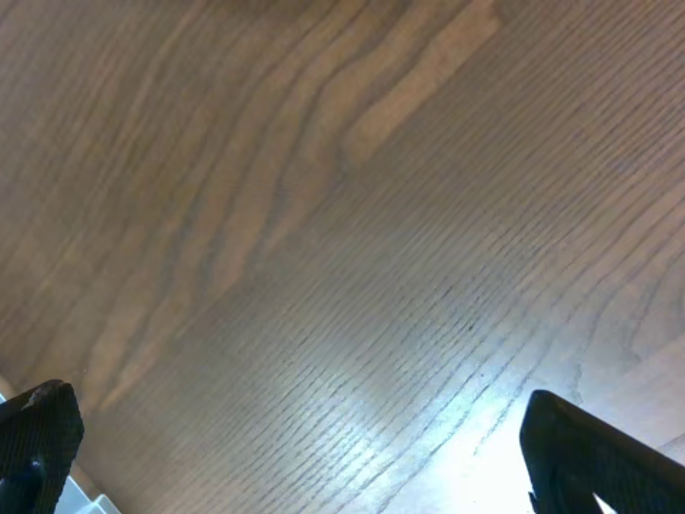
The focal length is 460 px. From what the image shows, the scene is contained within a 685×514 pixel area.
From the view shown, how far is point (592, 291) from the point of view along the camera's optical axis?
25.5 cm

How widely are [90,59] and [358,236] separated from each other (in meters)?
0.180

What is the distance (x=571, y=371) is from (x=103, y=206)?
0.280 m

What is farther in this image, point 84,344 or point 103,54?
point 84,344

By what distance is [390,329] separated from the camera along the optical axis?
265 mm

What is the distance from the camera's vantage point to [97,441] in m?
0.292

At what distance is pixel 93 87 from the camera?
0.247 meters

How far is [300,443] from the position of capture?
11.11 inches

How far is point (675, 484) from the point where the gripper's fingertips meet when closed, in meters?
0.061

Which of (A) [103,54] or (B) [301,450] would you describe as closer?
(A) [103,54]

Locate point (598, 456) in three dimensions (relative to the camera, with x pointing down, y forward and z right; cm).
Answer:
(3.0, 7.5, 3.9)

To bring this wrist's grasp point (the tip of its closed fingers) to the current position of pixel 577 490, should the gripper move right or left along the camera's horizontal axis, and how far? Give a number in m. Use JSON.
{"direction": "right", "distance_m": 0.051}

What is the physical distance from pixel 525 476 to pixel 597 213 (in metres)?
0.153

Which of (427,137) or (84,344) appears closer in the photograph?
(427,137)

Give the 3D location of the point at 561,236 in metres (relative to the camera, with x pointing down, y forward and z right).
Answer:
(-0.011, 0.250, 0.112)

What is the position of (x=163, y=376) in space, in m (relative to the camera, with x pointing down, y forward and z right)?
(0.075, 0.279, -0.112)

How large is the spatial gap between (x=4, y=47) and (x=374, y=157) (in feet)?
0.727

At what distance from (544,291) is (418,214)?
7.8 cm

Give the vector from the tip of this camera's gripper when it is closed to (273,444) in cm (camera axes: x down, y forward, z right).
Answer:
(8.2, 18.9, -3.3)

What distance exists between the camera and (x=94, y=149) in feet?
0.833

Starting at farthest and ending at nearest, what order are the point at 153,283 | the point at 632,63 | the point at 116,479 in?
1. the point at 116,479
2. the point at 153,283
3. the point at 632,63

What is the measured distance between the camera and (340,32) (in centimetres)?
23.6

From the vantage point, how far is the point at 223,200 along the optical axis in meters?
0.256

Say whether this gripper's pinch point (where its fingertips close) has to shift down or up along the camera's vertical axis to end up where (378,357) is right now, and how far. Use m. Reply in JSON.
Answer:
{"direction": "down", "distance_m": 0.023}

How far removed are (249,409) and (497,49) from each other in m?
0.240

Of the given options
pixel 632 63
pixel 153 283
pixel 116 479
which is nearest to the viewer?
pixel 632 63

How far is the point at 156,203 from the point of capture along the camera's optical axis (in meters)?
0.258
